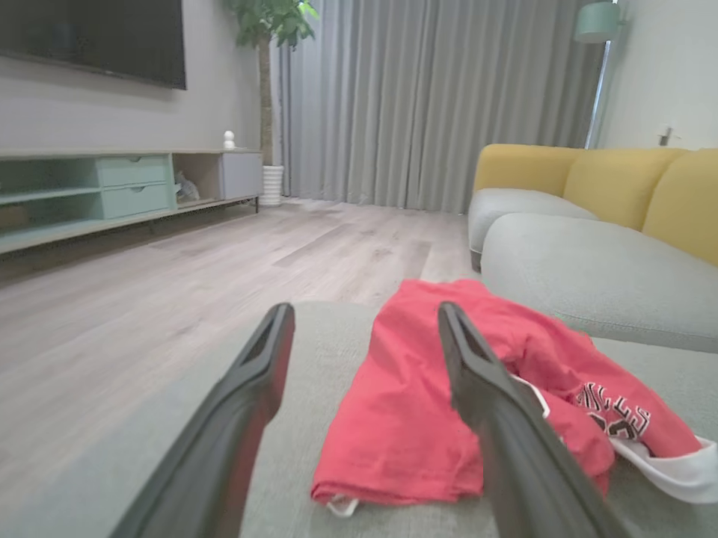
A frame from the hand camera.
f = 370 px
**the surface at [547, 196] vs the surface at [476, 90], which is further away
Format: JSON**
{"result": "surface at [476, 90]"}

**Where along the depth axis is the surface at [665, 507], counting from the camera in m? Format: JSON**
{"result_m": 0.21}

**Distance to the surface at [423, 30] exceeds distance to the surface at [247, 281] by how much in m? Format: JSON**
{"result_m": 1.73}

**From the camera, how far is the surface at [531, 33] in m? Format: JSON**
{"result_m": 3.10}

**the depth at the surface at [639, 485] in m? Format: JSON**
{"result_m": 0.23}

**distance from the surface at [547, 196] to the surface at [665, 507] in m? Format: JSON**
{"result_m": 2.30}

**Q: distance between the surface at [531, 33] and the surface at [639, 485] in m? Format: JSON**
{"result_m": 3.80}

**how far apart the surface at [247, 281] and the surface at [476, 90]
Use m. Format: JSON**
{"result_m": 2.85}

